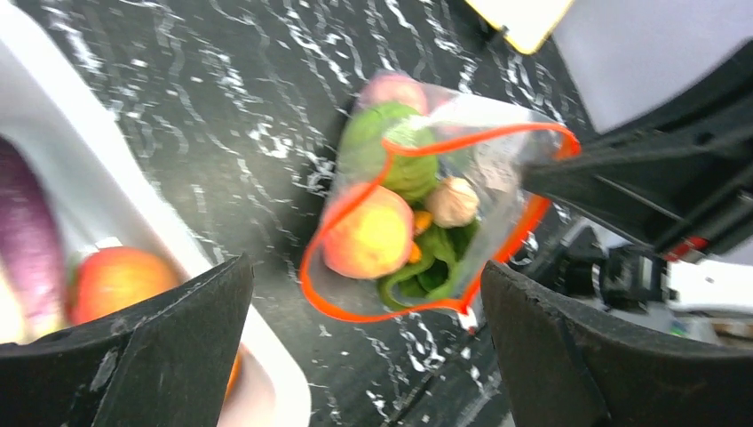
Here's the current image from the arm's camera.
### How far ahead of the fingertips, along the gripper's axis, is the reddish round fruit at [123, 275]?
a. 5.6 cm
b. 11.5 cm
a

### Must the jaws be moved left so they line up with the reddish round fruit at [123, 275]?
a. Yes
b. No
a

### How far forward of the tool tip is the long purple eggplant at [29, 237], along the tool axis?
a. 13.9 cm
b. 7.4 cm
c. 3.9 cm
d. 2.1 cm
b

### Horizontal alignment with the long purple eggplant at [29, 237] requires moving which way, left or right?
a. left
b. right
a

